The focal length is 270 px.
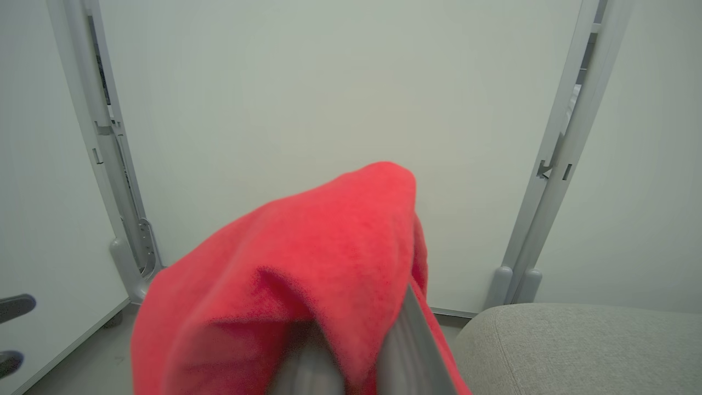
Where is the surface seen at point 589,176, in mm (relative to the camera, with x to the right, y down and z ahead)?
(503, -43, 548)

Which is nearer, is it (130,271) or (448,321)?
(130,271)

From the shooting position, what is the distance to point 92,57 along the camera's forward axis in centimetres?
55.0

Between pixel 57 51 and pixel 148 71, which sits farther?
pixel 148 71

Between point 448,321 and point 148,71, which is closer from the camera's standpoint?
point 148,71

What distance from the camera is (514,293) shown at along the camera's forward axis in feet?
2.184

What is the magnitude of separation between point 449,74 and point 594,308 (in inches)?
18.02

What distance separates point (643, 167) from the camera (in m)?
0.522

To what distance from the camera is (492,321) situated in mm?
384

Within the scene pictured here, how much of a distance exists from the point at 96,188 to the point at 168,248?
0.271m

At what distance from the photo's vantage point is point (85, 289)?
568mm

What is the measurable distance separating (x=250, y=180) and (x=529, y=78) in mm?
637

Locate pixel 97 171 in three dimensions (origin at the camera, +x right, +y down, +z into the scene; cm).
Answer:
(-55.6, -5.7, 56.7)

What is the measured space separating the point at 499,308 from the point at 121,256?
32.24 inches

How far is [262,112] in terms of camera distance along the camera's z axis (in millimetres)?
591

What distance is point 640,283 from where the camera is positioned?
2.012ft

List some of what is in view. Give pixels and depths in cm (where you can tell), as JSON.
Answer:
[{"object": "garment", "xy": [307, 246]}, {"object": "seat", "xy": [576, 345], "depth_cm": 31.1}]

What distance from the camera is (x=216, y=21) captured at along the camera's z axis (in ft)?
1.728
